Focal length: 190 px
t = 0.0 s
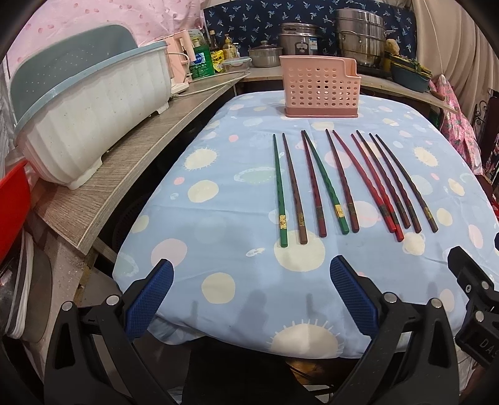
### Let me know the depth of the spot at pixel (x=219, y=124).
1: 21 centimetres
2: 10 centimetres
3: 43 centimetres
3: 43 centimetres

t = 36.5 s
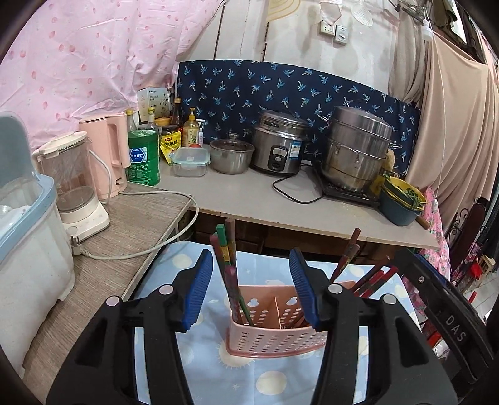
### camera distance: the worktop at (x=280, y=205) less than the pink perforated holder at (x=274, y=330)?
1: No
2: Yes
1: No

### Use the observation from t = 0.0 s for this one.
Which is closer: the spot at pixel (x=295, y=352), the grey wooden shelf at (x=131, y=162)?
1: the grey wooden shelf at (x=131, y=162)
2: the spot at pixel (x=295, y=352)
2: the spot at pixel (x=295, y=352)

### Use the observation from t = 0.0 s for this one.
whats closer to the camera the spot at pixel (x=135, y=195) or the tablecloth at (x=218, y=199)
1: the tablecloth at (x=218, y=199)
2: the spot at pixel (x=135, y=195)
1: the tablecloth at (x=218, y=199)

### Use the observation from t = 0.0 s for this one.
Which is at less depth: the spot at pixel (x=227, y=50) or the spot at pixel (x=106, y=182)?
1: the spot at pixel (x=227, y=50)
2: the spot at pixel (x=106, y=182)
2: the spot at pixel (x=106, y=182)

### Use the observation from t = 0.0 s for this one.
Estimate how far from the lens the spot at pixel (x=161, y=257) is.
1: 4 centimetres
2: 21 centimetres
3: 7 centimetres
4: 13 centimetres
2: 21 centimetres

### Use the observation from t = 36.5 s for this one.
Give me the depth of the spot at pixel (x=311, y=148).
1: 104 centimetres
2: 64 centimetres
1: 104 centimetres

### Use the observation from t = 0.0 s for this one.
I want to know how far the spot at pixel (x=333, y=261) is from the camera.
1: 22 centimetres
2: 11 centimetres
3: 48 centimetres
2: 11 centimetres

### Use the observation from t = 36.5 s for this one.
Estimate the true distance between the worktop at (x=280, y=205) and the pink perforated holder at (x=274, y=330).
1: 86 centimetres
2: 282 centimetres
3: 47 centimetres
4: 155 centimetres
3: 47 centimetres

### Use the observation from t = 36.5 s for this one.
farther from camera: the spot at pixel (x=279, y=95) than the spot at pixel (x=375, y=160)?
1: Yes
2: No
1: Yes

